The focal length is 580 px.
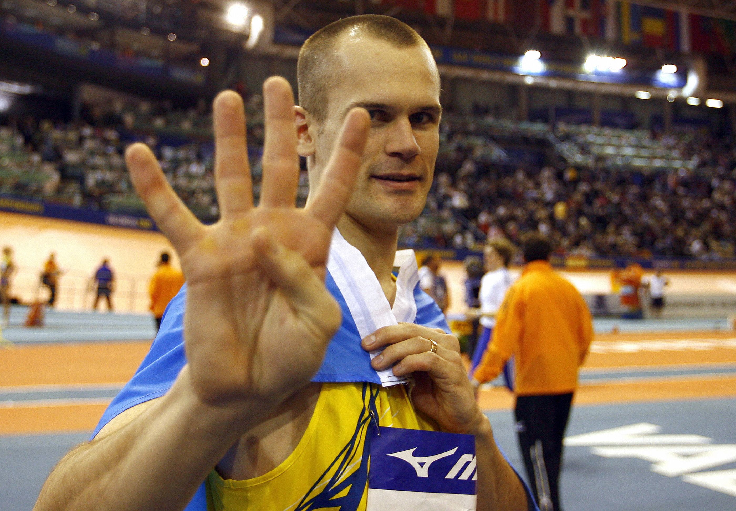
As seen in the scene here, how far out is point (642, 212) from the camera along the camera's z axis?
3181cm

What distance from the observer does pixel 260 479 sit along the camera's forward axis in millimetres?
1088

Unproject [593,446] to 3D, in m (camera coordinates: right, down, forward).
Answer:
(2.42, 2.06, 6.23)

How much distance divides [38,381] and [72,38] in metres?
23.9

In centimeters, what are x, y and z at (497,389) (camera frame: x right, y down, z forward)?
(202, 208, 900)

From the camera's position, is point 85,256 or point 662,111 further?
point 662,111

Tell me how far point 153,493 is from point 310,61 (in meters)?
1.09

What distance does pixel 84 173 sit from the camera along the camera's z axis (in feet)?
75.2

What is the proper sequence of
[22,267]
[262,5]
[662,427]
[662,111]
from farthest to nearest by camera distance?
[662,111] > [262,5] > [22,267] > [662,427]

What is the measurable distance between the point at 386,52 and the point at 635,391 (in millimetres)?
9032

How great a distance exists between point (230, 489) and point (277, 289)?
442 millimetres

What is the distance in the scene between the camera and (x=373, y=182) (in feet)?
4.80

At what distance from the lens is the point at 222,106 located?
927 mm

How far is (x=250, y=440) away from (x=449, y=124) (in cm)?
3533

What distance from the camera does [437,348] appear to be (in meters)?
1.35

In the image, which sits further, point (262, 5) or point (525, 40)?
point (525, 40)

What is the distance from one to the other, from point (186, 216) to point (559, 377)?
4.13m

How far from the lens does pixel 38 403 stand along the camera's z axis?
7188 millimetres

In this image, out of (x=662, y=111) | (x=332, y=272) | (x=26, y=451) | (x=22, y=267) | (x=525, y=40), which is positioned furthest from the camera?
(x=662, y=111)

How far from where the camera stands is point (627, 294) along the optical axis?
2100cm

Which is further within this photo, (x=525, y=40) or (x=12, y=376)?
(x=525, y=40)

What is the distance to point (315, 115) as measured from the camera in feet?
4.92

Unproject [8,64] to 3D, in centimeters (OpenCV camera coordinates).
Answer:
(-1692, -898, 2722)
